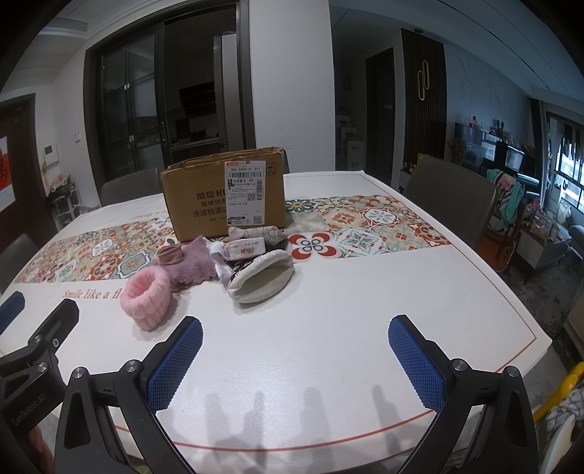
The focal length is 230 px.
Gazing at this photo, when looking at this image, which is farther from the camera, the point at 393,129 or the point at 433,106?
the point at 393,129

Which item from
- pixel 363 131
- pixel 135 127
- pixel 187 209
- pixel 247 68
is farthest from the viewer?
pixel 363 131

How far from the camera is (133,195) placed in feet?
2.653

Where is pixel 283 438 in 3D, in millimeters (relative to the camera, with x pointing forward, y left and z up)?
(141, 10, -159)

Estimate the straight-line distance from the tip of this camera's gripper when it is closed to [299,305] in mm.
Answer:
153

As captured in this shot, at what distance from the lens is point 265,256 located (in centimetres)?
28.0

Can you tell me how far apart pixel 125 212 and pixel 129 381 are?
859 millimetres

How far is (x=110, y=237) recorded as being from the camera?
49.0 centimetres

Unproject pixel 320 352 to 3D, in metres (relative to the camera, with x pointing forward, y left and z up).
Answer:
(0.218, -0.026, -0.106)

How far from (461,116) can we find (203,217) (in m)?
3.370

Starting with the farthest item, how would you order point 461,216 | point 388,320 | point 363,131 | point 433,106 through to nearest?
point 363,131, point 433,106, point 461,216, point 388,320

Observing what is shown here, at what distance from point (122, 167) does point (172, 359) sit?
2209 millimetres

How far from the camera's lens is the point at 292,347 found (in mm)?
227

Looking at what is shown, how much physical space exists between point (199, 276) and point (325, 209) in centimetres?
33.5

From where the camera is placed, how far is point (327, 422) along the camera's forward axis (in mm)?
153

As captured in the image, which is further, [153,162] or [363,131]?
[363,131]

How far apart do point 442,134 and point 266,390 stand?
125.95 inches

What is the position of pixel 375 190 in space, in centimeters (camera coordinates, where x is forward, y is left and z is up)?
(64.8, -24.7, 18.8)

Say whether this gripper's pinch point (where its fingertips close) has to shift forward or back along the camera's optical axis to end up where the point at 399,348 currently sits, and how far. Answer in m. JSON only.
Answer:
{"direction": "back", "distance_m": 0.038}

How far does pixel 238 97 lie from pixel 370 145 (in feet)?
8.425

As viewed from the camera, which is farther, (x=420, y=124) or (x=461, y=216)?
(x=420, y=124)

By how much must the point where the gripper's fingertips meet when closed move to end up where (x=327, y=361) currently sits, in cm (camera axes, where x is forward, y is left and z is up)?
(8.0, -3.2, -7.6)

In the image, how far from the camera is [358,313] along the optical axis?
0.261 m

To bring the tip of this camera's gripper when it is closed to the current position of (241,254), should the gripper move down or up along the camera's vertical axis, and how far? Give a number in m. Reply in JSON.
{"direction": "up", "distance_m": 0.032}

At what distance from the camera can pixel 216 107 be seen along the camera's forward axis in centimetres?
149.5

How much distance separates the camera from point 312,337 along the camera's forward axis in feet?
0.776

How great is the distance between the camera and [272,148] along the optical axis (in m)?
0.480
